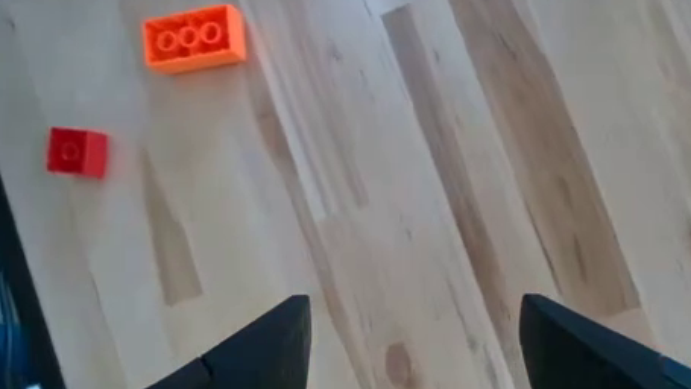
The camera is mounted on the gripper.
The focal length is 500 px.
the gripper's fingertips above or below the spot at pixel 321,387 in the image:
above
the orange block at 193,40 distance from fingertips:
30.2cm
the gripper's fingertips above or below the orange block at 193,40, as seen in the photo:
below
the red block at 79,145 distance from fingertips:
32.8cm
